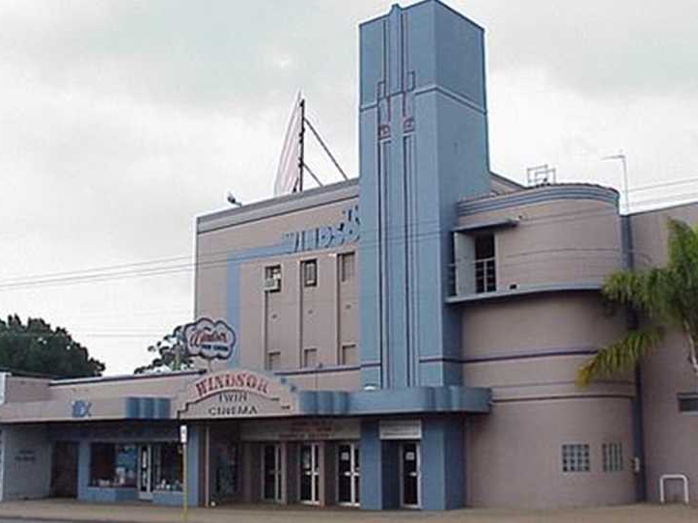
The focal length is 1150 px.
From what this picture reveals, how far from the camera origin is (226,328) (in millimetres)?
42475

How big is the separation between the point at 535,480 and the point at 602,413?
9.86 feet

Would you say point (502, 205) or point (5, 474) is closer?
point (502, 205)

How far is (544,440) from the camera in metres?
36.3

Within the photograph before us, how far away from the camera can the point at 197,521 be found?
34600 mm

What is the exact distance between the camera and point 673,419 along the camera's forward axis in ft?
121

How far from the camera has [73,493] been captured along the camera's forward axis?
167 feet

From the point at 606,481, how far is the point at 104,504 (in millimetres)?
20184

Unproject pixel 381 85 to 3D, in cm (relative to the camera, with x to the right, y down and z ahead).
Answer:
(117, -627, 4087)

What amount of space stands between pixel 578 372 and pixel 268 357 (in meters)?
14.0

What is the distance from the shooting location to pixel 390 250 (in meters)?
39.6

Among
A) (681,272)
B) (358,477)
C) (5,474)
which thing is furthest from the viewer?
(5,474)

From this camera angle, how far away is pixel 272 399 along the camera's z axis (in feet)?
126

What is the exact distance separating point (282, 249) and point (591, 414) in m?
14.3

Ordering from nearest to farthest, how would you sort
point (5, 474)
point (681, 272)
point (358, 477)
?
1. point (681, 272)
2. point (358, 477)
3. point (5, 474)

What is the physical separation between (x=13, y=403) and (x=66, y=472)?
471 centimetres

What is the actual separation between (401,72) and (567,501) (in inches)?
617

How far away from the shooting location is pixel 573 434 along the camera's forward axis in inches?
1419

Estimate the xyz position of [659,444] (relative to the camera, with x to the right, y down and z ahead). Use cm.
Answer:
(1010, 594, 3730)

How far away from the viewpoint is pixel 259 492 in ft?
143

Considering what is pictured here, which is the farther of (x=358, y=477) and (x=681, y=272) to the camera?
(x=358, y=477)

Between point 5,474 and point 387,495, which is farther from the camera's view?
point 5,474

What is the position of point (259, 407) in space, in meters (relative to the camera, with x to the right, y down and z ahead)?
(-3.02, 4.92, 38.60)
